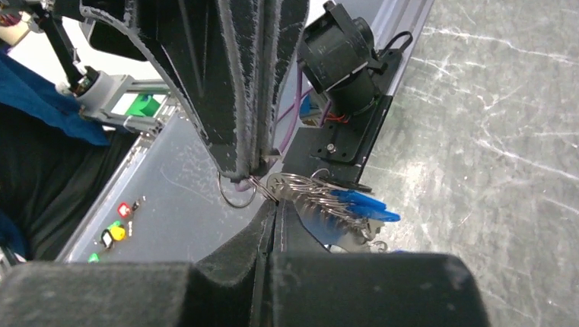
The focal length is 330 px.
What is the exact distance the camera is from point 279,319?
30mm

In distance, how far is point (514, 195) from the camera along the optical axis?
317 millimetres

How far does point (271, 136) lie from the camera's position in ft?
0.39

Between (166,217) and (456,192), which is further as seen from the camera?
(166,217)

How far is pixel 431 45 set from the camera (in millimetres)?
475

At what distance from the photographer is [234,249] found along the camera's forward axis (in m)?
0.09

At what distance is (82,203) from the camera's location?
2.915ft

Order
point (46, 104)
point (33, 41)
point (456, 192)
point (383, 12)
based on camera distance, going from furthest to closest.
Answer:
point (33, 41) > point (46, 104) > point (383, 12) > point (456, 192)

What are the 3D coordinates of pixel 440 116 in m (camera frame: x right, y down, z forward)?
(0.186, -0.058, 0.406)

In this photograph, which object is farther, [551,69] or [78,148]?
[78,148]

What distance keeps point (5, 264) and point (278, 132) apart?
744 mm

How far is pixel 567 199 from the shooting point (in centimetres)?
29.3

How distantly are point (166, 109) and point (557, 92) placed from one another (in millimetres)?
739

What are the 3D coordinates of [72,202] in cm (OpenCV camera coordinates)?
(-58.4, 10.5, 88.5)

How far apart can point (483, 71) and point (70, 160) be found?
98.5 centimetres

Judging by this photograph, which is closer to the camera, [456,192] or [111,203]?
[456,192]

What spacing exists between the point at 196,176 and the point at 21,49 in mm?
2167

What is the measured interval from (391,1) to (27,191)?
953 mm

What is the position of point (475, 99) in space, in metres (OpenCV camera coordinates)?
(0.223, -0.077, 0.393)

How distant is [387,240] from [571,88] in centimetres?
25.1

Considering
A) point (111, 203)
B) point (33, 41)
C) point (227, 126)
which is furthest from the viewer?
point (33, 41)

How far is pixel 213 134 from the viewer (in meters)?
0.12

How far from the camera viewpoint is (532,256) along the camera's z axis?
28.4 centimetres
